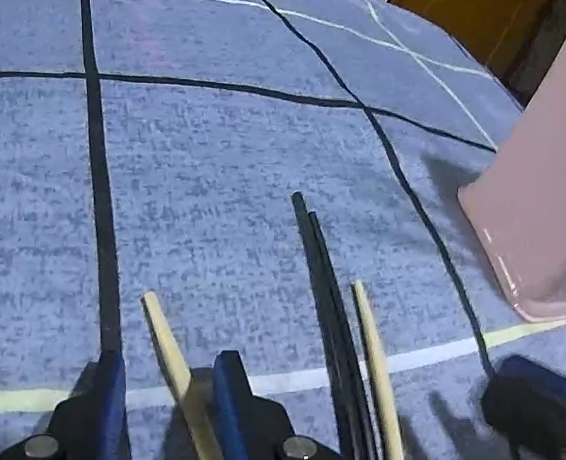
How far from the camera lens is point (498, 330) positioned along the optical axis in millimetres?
201

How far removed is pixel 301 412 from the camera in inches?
5.22

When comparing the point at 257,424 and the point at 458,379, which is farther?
the point at 458,379

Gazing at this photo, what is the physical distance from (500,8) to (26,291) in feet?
6.573

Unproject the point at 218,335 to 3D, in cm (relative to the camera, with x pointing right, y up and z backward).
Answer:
(-2.0, -3.4, -13.8)

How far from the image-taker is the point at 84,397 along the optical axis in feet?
0.281

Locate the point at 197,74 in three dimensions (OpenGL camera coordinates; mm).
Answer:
(-44, 88, -231)

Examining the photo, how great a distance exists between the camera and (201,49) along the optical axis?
0.254m

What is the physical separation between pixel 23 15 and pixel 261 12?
0.633ft

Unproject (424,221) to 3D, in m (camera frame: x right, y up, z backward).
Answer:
(0.077, 0.005, -0.226)

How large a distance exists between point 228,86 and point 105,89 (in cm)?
7.0

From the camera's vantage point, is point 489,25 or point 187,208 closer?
point 187,208

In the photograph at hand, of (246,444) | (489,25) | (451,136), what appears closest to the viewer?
(246,444)

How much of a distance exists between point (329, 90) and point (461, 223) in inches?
4.57

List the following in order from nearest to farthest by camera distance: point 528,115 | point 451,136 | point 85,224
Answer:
point 85,224
point 528,115
point 451,136

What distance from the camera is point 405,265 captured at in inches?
7.80

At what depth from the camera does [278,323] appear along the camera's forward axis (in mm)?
151

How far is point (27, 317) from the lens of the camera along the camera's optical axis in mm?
113

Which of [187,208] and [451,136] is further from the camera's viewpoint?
[451,136]

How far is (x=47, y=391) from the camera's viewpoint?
0.103 metres

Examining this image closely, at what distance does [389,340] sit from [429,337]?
24mm

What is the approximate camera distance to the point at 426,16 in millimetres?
1461

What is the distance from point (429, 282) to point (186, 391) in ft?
0.417
